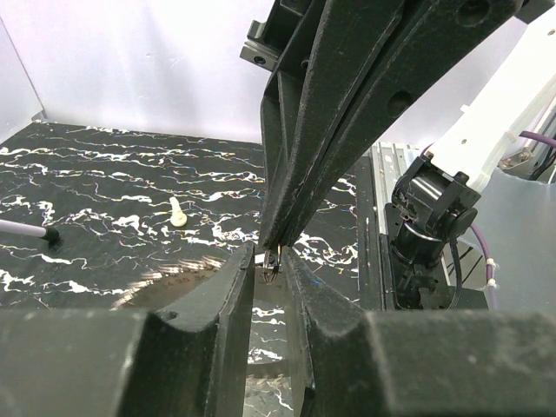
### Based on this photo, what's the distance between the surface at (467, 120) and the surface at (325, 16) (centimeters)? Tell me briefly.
Just about 33.6 centimeters.

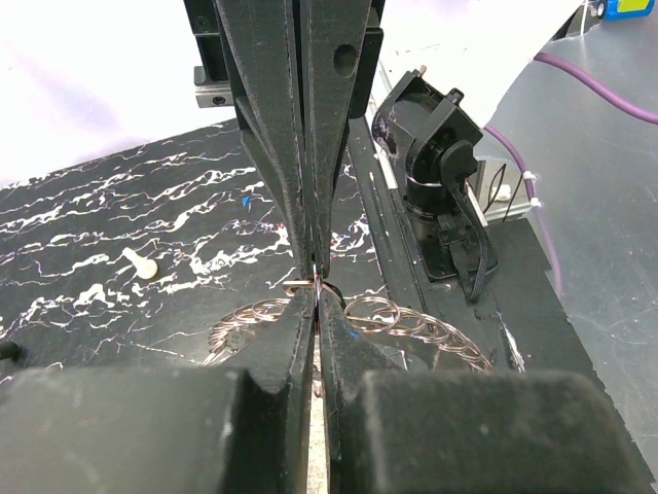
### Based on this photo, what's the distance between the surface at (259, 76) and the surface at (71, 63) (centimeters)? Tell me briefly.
Just about 56.0 centimeters.

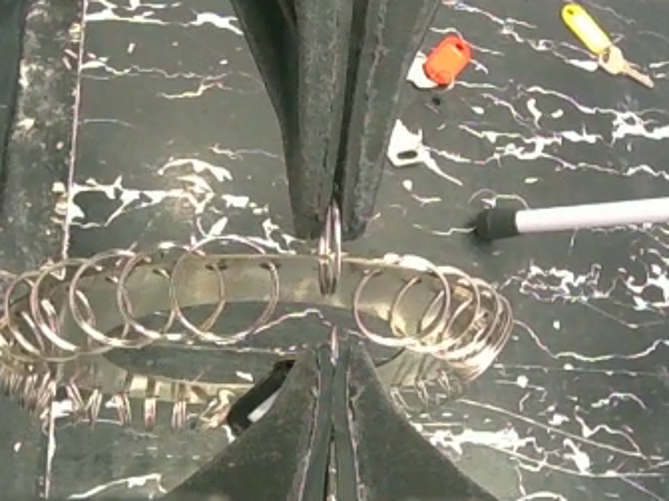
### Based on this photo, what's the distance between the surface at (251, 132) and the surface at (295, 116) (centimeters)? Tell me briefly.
Just about 31.3 centimeters.

